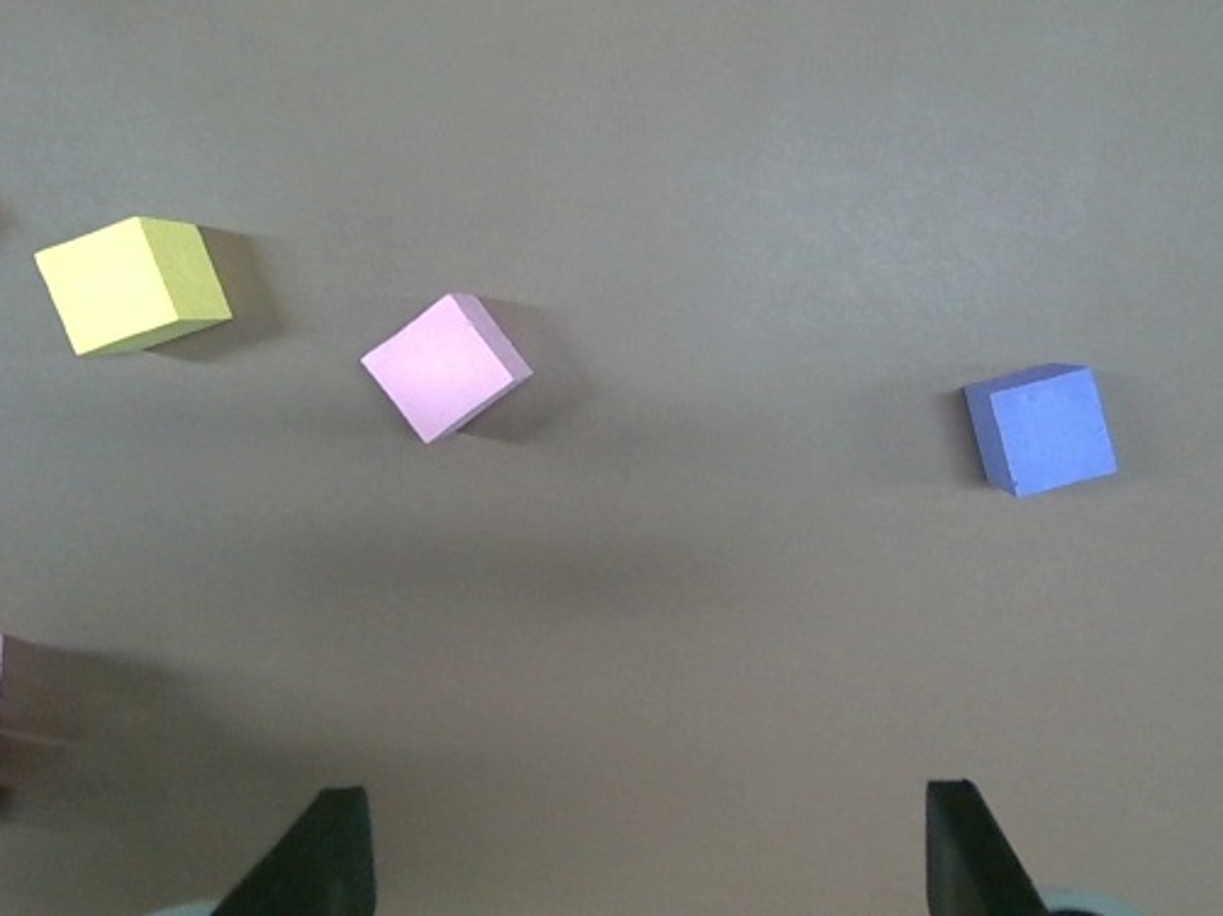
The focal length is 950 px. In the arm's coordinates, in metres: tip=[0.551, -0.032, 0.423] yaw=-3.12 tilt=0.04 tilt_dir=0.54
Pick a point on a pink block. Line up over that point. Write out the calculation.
Pink block: pixel (447, 366)
Spot straight below the gripper: (716, 454)
Error right in the picture ~ -0.145 m
Error up in the picture ~ 0.059 m
Picture right, in the arm's axes = (cos(yaw), sin(yaw)) = (cos(-3.12), sin(-3.12)) = (-1.000, -0.022)
Picture up, in the arm's axes = (-sin(yaw), cos(yaw)) = (0.022, -1.000)
Move = error right * picture right + error up * picture up = -0.145 * (-1.000, -0.022) + 0.059 * (0.022, -1.000) = (0.146, -0.056) m
New position = tip + move = (0.551, -0.032) + (0.146, -0.056) = (0.697, -0.088) m
Length of the move = sqrt(0.146**2 + (-0.056)**2) = 0.156 m
Lined up already (within 0.02 m)? 0.156 >= 0.02, so no
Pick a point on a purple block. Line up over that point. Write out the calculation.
Purple block: pixel (1041, 432)
Spot straight below the gripper: (716, 454)
Error right in the picture ~ 0.181 m
Error up in the picture ~ 0.017 m
Picture right, in the arm's axes = (cos(yaw), sin(yaw)) = (cos(-3.12), sin(-3.12)) = (-1.000, -0.022)
Picture up, in the arm's axes = (-sin(yaw), cos(yaw)) = (0.022, -1.000)
Move = error right * picture right + error up * picture up = 0.181 * (-1.000, -0.022) + 0.017 * (0.022, -1.000) = (-0.181, -0.021) m
New position = tip + move = (0.551, -0.032) + (-0.181, -0.021) = (0.370, -0.053) m
Length of the move = sqrt((-0.181)**2 + (-0.021)**2) = 0.182 m
Lined up already (within 0.02 m)? 0.182 >= 0.02, so no
